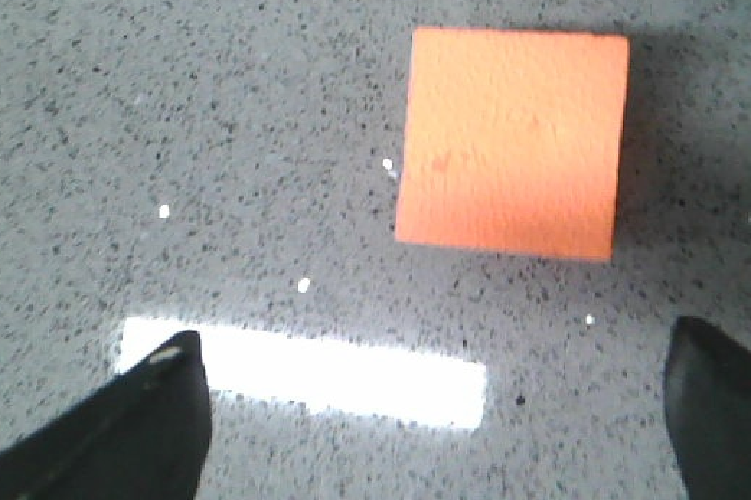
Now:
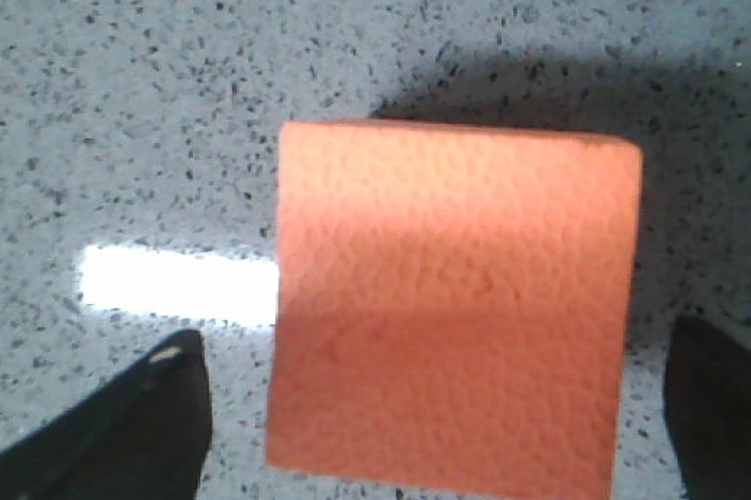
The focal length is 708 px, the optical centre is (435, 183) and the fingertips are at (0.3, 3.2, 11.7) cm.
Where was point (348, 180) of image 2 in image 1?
[452, 62]
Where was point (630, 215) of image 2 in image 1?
[622, 79]
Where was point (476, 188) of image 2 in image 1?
[529, 64]
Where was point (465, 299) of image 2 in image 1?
[522, 131]
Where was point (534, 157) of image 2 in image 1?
[564, 45]
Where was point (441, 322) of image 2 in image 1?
[507, 145]
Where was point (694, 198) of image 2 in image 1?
[675, 123]
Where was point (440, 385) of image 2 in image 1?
[506, 184]
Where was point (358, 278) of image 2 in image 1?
[457, 121]
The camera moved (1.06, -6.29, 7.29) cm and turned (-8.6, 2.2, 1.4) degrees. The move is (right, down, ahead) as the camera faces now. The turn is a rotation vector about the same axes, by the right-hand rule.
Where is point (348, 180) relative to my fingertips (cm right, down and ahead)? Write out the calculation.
In image 1: (452, 62)
Lens distortion: small
With the camera's turn undone = (452, 62) rotated by (8.6, -2.2, -1.4) degrees = (420, -51)
Parallax in y = -51 − 180 = -231 px
Pixels from centre = -51 − 183 = -234 px
Depth = (focal length × move down − pixels from centre × move ahead) / parallax = (708 × (-6.29) − (-234) × 7.29) / (-231) = (-4453.32 − (-1705.86)) / (-231) = -2747.46 / (-231) = 11.9 cm
Right of the camera = (x − centre x) × depth / focal length = (348 − 435) × 11.9 / 708 = -1.5 cm
Down from the camera = (y − centre y) × depth / focal length = (180 − 183) × 11.9 / 708 = -0.1 cm
Offset = (right, down, depth) − fingertips = (-1.5, -0.1, 11.9) − (0.3, 3.2, 11.7) = (-1.8, -3.3, 0.2) cm
If I closed now, would that point be between the fingertips? no
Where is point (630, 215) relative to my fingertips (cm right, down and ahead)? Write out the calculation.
In image 1: (622, 79)
Lens distortion: small
With the camera's turn undone = (622, 79) rotated by (8.6, -2.2, -1.4) degrees = (595, -36)
Parallax in y = -36 − 215 = -251 px
Pixels from centre = -36 − 183 = -219 px
Depth = (focal length × move down − pixels from centre × move ahead) / parallax = (708 × (-6.29) − (-219) × 7.29) / (-251) = (-4453.32 − (-1596.51)) / (-251) = -2856.81 / (-251) = 11.4 cm
Right of the camera = (x − centre x) × depth / focal length = (630 − 435) × 11.4 / 708 = 3.1 cm
Down from the camera = (y − centre y) × depth / focal length = (215 − 183) × 11.4 / 708 = 0.5 cm
Offset = (right, down, depth) − fingertips = (3.1, 0.5, 11.4) − (0.3, 3.2, 11.7) = (2.8, -2.7, -0.3) cm
If I closed now, would that point be between the fingertips? no
